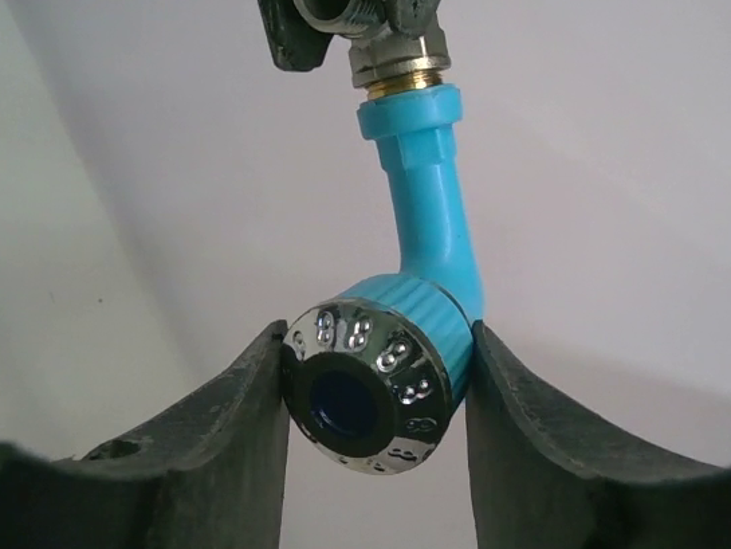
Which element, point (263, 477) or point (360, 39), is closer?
point (263, 477)

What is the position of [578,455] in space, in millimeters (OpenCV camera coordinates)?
(26, 22, 71)

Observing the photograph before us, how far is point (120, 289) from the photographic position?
69.0cm

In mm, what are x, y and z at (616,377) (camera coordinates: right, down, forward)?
(317, 130, 718)

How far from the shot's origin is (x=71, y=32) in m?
0.76

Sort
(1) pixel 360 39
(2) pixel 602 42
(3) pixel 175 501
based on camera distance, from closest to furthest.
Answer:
1. (3) pixel 175 501
2. (1) pixel 360 39
3. (2) pixel 602 42

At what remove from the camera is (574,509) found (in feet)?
0.20

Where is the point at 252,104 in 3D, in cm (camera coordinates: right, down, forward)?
(-14.6, -22.1, 75.3)

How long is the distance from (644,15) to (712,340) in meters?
0.41

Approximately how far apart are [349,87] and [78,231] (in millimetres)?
367

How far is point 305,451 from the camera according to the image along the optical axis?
0.78 m

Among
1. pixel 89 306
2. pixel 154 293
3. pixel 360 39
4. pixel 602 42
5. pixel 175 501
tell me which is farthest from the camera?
pixel 154 293

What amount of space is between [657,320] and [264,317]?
502mm

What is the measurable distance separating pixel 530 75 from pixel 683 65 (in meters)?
0.19

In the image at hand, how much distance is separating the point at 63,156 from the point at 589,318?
26.45 inches

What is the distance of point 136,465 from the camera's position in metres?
0.07

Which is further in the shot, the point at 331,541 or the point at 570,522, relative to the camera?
the point at 331,541

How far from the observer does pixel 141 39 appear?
0.76m

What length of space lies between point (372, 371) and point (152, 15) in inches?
30.75

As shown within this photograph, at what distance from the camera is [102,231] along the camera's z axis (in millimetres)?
709

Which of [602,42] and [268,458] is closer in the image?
[268,458]

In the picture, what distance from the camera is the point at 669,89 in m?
0.69

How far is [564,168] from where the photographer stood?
70.2 centimetres
